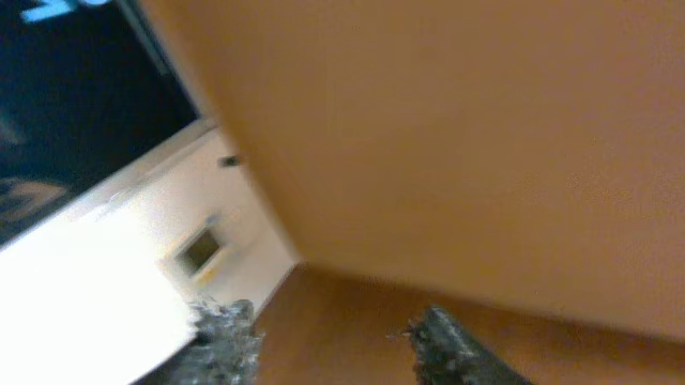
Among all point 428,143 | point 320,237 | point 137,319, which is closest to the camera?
point 428,143

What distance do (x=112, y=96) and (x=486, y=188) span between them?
1.942 ft

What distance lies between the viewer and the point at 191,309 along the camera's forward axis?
0.625 metres

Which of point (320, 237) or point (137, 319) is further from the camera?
point (320, 237)

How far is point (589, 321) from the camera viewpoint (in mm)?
520

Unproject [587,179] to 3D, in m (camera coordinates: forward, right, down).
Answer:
(0.392, 0.282, -0.015)

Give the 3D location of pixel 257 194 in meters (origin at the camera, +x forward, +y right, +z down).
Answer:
(0.730, -0.172, 0.005)

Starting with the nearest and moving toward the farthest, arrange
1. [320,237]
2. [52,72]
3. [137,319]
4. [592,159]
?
[592,159] < [52,72] < [137,319] < [320,237]

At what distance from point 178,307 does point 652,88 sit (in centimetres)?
70.3

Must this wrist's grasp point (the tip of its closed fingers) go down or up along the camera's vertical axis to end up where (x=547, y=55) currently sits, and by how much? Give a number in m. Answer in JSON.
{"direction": "up", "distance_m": 0.169}

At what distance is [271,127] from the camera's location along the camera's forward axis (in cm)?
59.0

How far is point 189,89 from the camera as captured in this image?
0.633 metres

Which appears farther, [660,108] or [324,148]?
[324,148]

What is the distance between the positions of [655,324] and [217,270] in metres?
0.692

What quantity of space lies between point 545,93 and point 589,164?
0.097 meters

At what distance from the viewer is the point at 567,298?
20.14 inches

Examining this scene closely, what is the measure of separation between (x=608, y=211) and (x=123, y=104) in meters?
0.714

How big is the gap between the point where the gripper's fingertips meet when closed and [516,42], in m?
0.357

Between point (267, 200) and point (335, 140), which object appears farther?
point (267, 200)

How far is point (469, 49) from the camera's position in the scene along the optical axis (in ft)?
1.210

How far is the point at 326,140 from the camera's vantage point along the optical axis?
1.797 ft

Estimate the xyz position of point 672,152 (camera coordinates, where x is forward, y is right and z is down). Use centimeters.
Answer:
(33.8, 32.7, -3.9)

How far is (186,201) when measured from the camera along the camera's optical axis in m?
0.614

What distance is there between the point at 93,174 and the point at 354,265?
49.1cm

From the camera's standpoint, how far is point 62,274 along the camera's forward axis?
1.526ft

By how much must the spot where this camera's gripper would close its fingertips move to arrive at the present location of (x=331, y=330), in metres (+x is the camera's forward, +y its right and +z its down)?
(0.578, -0.016, 0.235)

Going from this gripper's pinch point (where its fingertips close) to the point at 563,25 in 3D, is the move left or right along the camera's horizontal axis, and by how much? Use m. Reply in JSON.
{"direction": "right", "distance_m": 0.207}
